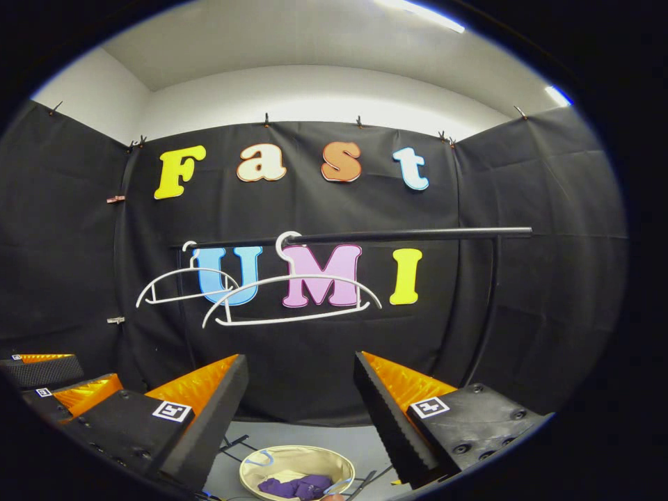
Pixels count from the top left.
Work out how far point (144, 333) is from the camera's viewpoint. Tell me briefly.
75.9 cm, roughly.
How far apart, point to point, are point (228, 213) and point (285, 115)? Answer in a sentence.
That's roughly 77.5 cm.
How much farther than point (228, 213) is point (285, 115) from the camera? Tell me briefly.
Looks like 18.2 cm.
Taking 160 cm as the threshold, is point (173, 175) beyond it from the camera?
nope
